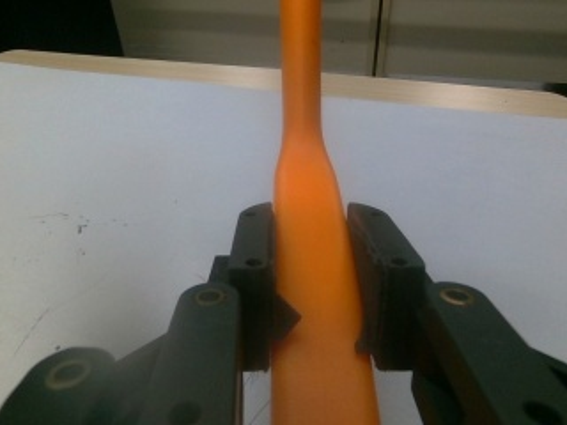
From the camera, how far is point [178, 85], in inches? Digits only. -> 16.0
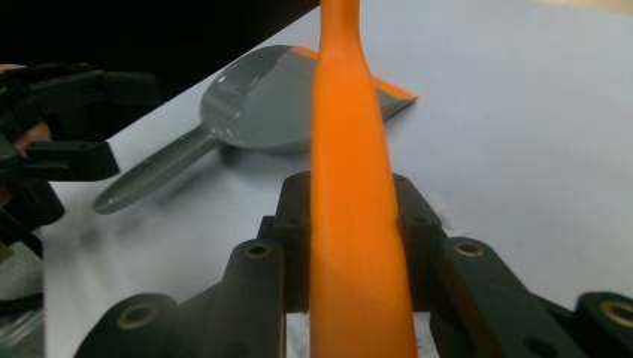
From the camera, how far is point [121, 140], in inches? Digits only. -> 14.6
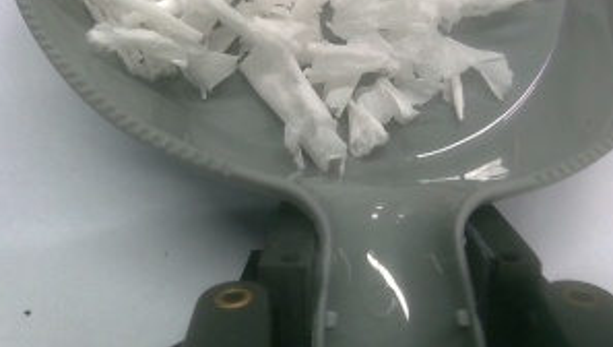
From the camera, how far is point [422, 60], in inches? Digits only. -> 4.7
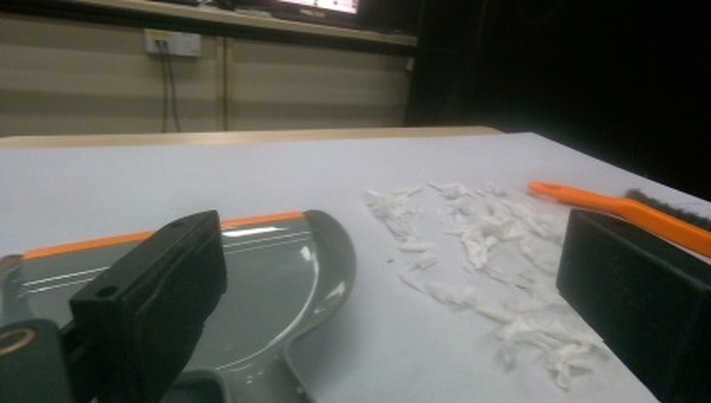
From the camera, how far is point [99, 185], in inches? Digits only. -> 11.7
